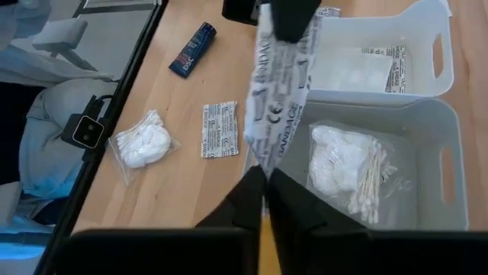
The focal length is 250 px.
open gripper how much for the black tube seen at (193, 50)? 3.4 cm
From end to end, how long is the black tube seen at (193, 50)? 10.5 cm, roughly.
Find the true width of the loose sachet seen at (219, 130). Roughly 5.5 cm.
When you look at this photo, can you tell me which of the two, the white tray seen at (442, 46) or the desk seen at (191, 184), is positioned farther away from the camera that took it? I think the desk.
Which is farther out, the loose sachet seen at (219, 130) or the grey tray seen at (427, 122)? That's the loose sachet.
